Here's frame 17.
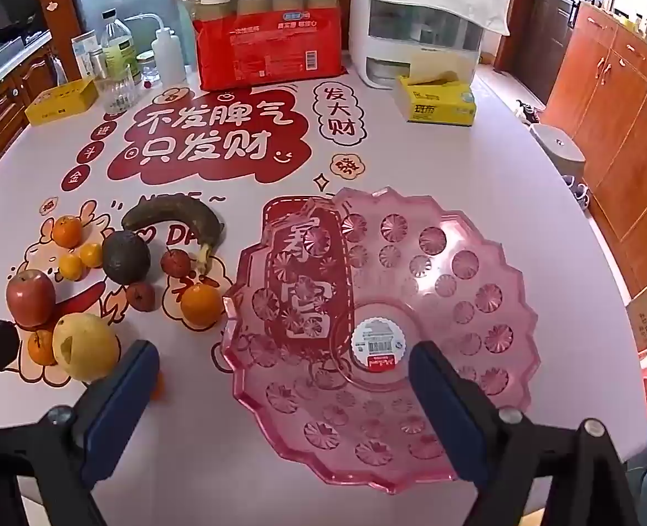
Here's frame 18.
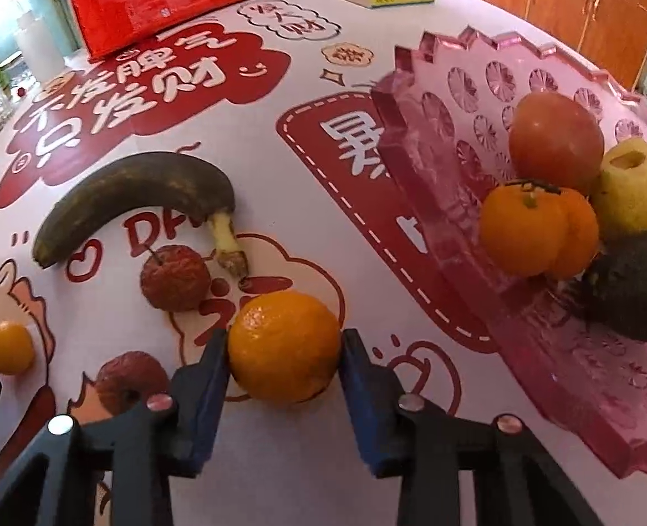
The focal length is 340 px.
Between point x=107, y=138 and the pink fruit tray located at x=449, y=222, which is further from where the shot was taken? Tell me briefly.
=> Probably point x=107, y=138.
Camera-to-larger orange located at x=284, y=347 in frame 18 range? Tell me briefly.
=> Roughly 100 millimeters from the viewpoint.
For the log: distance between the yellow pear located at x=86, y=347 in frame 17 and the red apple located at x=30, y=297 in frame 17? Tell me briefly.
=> roughly 114 millimeters
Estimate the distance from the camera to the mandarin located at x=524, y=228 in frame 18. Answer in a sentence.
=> The mandarin located at x=524, y=228 in frame 18 sits about 110 millimeters away.
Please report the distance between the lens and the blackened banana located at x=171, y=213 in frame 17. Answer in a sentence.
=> Its depth is about 371 millimeters.
